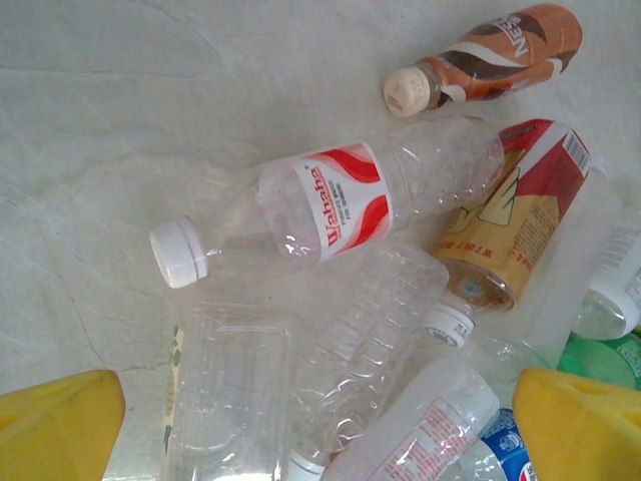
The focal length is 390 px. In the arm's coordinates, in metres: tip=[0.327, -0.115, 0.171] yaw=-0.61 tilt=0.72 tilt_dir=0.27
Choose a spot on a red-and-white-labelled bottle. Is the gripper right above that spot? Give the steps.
Red-and-white-labelled bottle: at (331, 205)
Spot straight below the gripper: (213, 335)
Offset right in the picture ≈ 0.055 m
Offset up in the picture ≈ 0.061 m
Picture right, in the arm's axes = (cos(yaw), sin(yaw)) = (cos(-0.61), sin(-0.61)) = (0.820, -0.573)
Picture up, in the arm's axes = (-sin(yaw), cos(yaw)) = (0.573, 0.820)
Move = offset right × picture right + offset up × picture up = 0.055 × (0.820, -0.573) + 0.061 × (0.573, 0.820) = (0.080, 0.019) m
Target = tip + move = (0.327, -0.115) + (0.080, 0.019) = (0.407, -0.096) m
Length of the move = √(0.080² + 0.019²) = 0.082 m
Lined up (within 0.02 m)? 0.082 ≥ 0.02, so no
